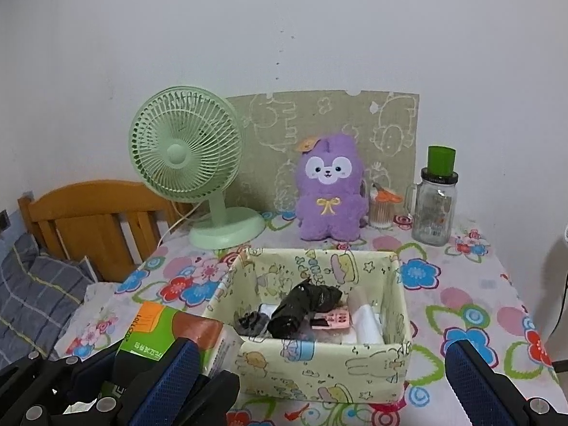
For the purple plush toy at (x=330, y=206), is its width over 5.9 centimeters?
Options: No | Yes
Yes

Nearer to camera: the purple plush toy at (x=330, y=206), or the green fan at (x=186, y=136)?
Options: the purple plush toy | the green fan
the green fan

